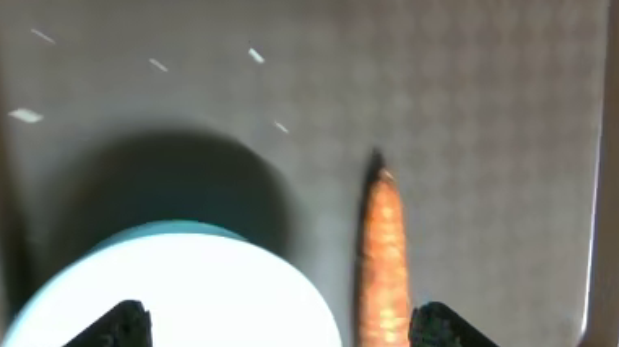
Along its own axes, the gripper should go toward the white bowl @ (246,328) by 0.6 inches left and 4.3 inches down.
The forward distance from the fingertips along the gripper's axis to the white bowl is 4.2 inches.
